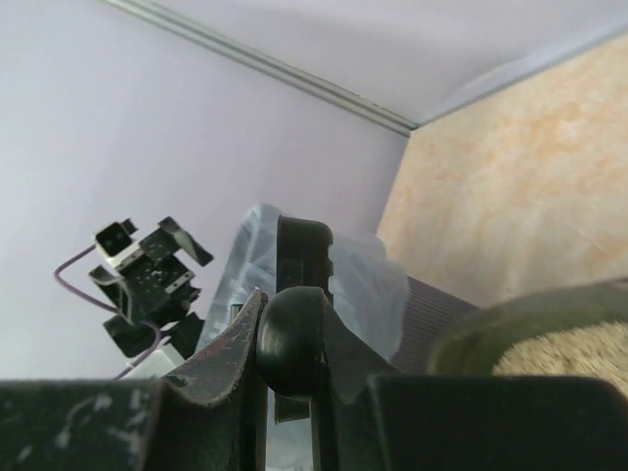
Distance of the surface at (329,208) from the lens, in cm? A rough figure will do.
97 cm

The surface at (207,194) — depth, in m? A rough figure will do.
0.90 m

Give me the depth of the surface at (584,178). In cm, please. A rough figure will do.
45 cm

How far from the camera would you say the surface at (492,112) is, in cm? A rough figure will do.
67 cm

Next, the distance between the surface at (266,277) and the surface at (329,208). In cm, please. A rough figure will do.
59 cm

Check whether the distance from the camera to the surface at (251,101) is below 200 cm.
yes

